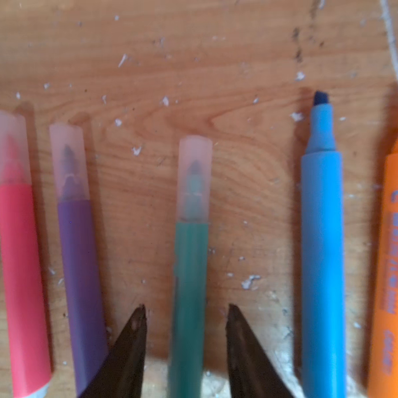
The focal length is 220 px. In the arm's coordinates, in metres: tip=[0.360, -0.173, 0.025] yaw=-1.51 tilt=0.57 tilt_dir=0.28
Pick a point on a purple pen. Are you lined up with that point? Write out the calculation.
Purple pen: at (78, 262)
Going straight down, the gripper lands at: (180, 318)
Gap right in the picture ≈ -0.049 m
Gap up in the picture ≈ 0.020 m
Picture right, in the arm's axes = (cos(yaw), sin(yaw)) = (cos(-1.51), sin(-1.51)) = (0.061, -0.998)
Picture up, in the arm's axes = (-sin(yaw), cos(yaw)) = (0.998, 0.061)
Move = gap right * picture right + gap up * picture up = -0.049 * (0.061, -0.998) + 0.020 * (0.998, 0.061) = (0.017, 0.050) m
New position = tip + move = (0.360, -0.173) + (0.017, 0.050) = (0.377, -0.123) m
Length of the move = sqrt(0.017^2 + 0.050^2) = 0.053 m
Lined up (within 0.02 m)? 0.053 >= 0.02, so no
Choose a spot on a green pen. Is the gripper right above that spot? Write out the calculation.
Green pen: at (190, 269)
Going straight down, the gripper lands at: (180, 318)
Gap right in the picture ≈ 0.004 m
Gap up in the picture ≈ 0.019 m
Picture right, in the arm's axes = (cos(yaw), sin(yaw)) = (cos(-1.51), sin(-1.51)) = (0.061, -0.998)
Picture up, in the arm's axes = (-sin(yaw), cos(yaw)) = (0.998, 0.061)
Move = gap right * picture right + gap up * picture up = 0.004 * (0.061, -0.998) + 0.019 * (0.998, 0.061) = (0.019, -0.003) m
New position = tip + move = (0.360, -0.173) + (0.019, -0.003) = (0.379, -0.176) m
Length of the move = sqrt(0.019^2 + (-0.003)^2) = 0.019 m
Lined up (within 0.02 m)? 0.019 < 0.02, so yes
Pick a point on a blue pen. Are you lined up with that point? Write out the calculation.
Blue pen: at (321, 241)
Going straight down, the gripper lands at: (180, 318)
Gap right in the picture ≈ 0.058 m
Gap up in the picture ≈ 0.031 m
Picture right, in the arm's axes = (cos(yaw), sin(yaw)) = (cos(-1.51), sin(-1.51)) = (0.061, -0.998)
Picture up, in the arm's axes = (-sin(yaw), cos(yaw)) = (0.998, 0.061)
Move = gap right * picture right + gap up * picture up = 0.058 * (0.061, -0.998) + 0.031 * (0.998, 0.061) = (0.034, -0.056) m
New position = tip + move = (0.360, -0.173) + (0.034, -0.056) = (0.394, -0.229) m
Length of the move = sqrt(0.034^2 + (-0.056)^2) = 0.066 m
Lined up (within 0.02 m)? 0.066 >= 0.02, so no
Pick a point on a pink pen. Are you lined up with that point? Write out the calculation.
Pink pen: at (19, 258)
Going straight down, the gripper lands at: (180, 318)
Gap right in the picture ≈ -0.080 m
Gap up in the picture ≈ 0.022 m
Picture right, in the arm's axes = (cos(yaw), sin(yaw)) = (cos(-1.51), sin(-1.51)) = (0.061, -0.998)
Picture up, in the arm's axes = (-sin(yaw), cos(yaw)) = (0.998, 0.061)
Move = gap right * picture right + gap up * picture up = -0.080 * (0.061, -0.998) + 0.022 * (0.998, 0.061) = (0.017, 0.081) m
New position = tip + move = (0.360, -0.173) + (0.017, 0.081) = (0.377, -0.092) m
Length of the move = sqrt(0.017^2 + 0.081^2) = 0.083 m
Lined up (within 0.02 m)? 0.083 >= 0.02, so no
